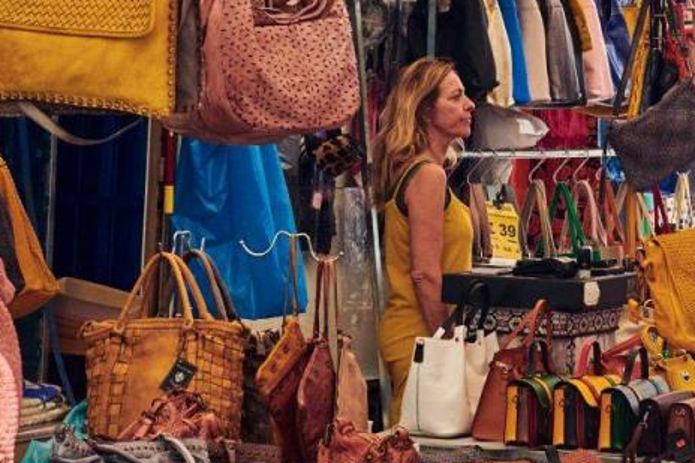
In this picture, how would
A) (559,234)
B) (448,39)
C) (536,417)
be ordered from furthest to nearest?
(559,234) > (448,39) > (536,417)

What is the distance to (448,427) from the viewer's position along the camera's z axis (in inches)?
474

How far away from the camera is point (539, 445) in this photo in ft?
38.6

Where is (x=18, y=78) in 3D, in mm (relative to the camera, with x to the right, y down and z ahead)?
(-741, -344, 8480)

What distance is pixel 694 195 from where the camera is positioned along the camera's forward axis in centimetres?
1932

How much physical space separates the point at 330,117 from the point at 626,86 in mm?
4303

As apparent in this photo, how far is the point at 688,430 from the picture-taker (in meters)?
11.4

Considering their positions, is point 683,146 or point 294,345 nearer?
point 294,345

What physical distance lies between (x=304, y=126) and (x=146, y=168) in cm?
298

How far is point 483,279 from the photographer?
12473mm

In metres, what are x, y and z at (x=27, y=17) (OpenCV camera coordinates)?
(-0.72, -0.48, 8.44)

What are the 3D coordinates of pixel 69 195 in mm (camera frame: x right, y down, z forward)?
(-926, -120, 12530)

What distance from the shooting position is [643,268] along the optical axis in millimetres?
9204

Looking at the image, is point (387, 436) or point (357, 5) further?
point (357, 5)

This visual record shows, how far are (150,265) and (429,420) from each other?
6.05 ft

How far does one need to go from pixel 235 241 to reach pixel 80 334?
1178mm

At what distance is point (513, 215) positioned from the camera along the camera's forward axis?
1629 cm

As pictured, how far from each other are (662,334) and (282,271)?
367cm

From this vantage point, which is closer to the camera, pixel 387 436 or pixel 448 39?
pixel 387 436

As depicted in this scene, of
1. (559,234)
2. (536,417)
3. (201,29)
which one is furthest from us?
(559,234)

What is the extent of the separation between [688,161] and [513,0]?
287 centimetres

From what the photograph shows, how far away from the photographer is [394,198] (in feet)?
43.4

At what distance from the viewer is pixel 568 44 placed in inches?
621
